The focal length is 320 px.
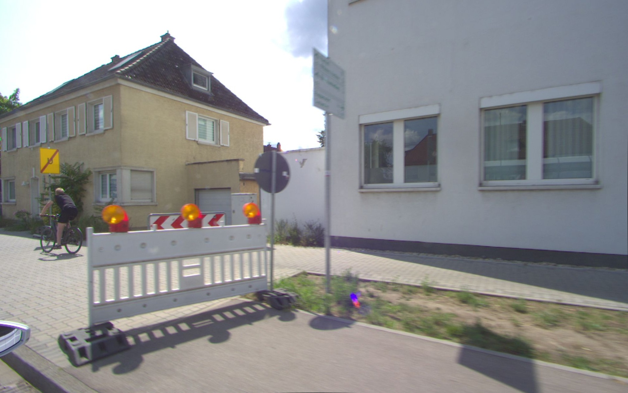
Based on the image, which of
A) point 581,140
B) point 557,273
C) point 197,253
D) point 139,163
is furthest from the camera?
point 139,163

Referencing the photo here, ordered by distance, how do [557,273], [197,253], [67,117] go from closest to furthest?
[197,253] < [557,273] < [67,117]

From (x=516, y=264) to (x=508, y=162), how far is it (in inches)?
79.2

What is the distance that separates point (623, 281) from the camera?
198 inches

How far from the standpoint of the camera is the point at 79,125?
14.7 m

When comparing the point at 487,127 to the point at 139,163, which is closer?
the point at 487,127

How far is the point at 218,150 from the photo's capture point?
17.3 metres

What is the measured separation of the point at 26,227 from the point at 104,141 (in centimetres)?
607

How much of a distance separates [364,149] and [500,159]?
3.07 metres

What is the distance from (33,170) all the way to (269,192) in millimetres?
19266

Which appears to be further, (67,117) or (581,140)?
(67,117)

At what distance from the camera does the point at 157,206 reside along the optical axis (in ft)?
46.8

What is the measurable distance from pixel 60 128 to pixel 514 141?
63.1 feet

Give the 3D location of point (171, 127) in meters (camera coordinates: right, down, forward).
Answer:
(-6.59, -3.32, 14.81)

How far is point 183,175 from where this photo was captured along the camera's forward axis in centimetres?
1537

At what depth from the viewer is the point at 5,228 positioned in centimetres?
1503

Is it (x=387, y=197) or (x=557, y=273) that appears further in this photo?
(x=387, y=197)

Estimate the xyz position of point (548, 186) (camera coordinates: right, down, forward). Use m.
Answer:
(4.54, -0.29, 6.23)

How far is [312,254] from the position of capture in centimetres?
765

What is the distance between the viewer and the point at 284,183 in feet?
15.7

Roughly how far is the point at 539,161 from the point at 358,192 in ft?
12.7

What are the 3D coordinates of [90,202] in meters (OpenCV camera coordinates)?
(-9.91, 0.02, 14.22)

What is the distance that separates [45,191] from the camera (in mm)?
16540
